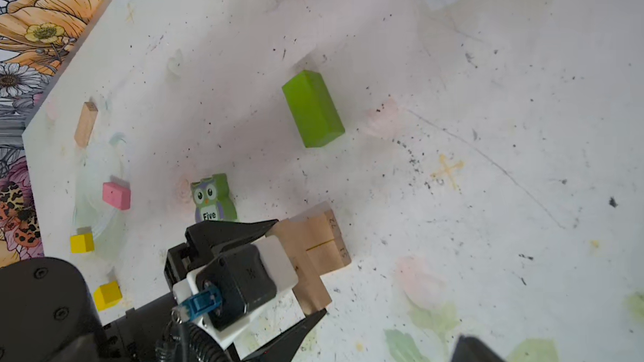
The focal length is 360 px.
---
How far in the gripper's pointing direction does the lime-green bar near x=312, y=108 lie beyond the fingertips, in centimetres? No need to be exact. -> ~24cm
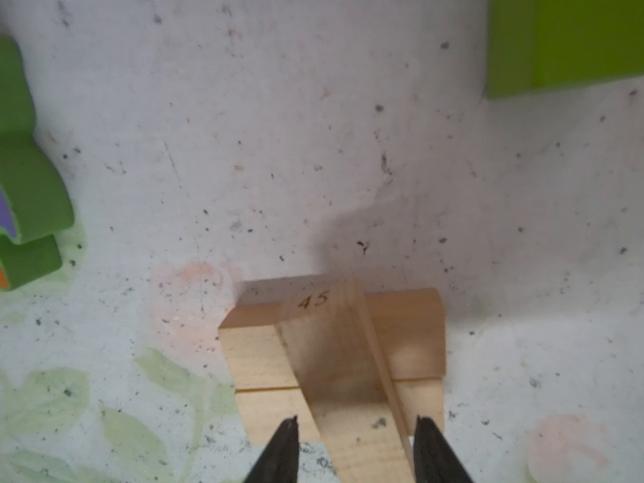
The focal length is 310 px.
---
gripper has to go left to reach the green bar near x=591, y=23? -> no
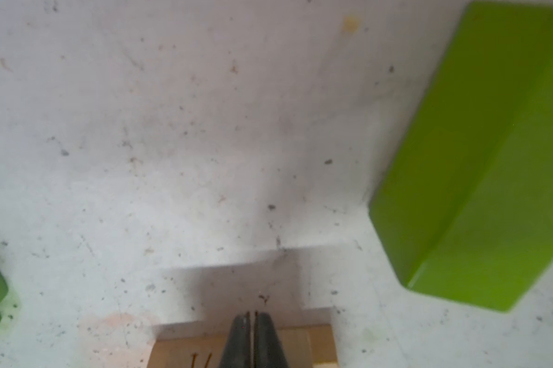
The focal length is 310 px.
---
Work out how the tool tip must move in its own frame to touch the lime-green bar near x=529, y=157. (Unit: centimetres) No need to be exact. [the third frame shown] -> right 5cm, up 6cm and back 1cm
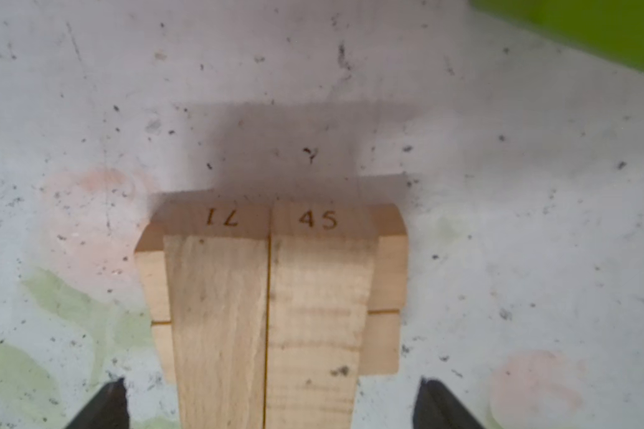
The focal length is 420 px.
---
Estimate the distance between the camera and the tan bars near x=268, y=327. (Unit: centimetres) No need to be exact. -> ~10cm
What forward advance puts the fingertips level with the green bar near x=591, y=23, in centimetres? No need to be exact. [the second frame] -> ~1cm
